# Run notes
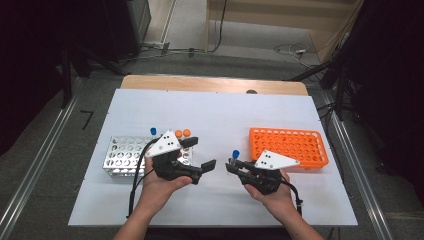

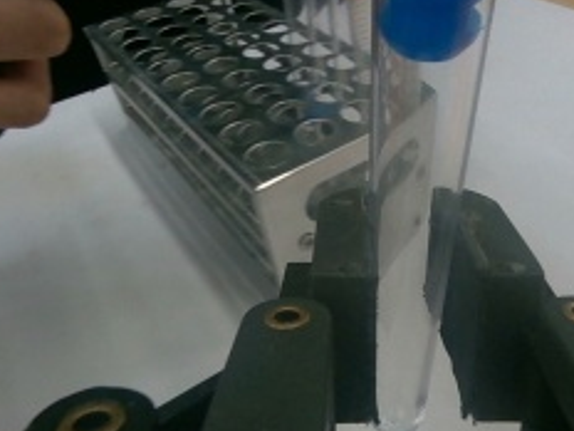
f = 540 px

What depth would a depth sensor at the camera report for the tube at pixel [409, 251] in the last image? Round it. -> 3in
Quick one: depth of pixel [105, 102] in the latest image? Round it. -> 18in
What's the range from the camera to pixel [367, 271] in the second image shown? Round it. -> 3in
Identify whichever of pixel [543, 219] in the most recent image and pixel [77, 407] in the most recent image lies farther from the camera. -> pixel [543, 219] in the most recent image
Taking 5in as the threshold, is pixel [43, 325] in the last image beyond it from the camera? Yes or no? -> yes
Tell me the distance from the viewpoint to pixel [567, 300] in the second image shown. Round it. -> 3in
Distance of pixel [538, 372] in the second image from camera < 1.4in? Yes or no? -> no
